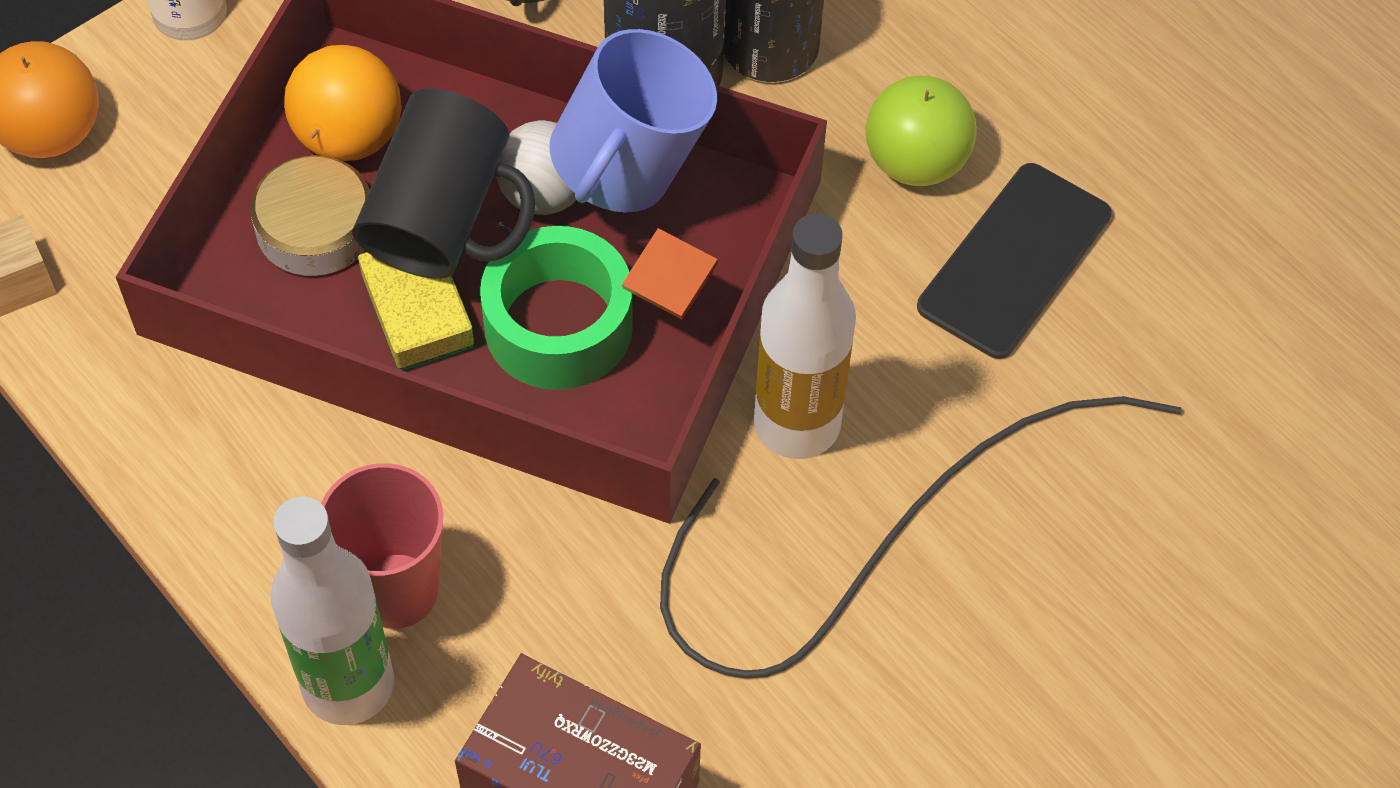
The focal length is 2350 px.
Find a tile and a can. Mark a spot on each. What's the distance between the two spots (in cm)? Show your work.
Tile: pixel (670, 273), depth ≈ 159.8 cm
Can: pixel (309, 215), depth ≈ 164.6 cm
Offset across the image ≈ 25.7 cm
Depth offset = 164.6 - 159.8 = 4.8 cm
Total distance = √(offset across the image² + depth offset²) = √(25.7² + 4.8²) = 26.1 cm
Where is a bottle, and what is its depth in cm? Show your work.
Pixel: (805, 346)
Edge pixels: (760, 331), (852, 340)
Apparent span = √((852 - 760)² + (340 - 331)²) = 92 px
Real span ≈ 5.9 cm
Depth = focal length × real span / apparent span = 2350 × 5.9 / 92 = 150.7 cm
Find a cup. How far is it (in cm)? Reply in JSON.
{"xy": [391, 536], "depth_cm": 153.6}
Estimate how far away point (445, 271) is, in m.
1.61
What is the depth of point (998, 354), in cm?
163.5
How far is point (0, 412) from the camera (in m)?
2.41
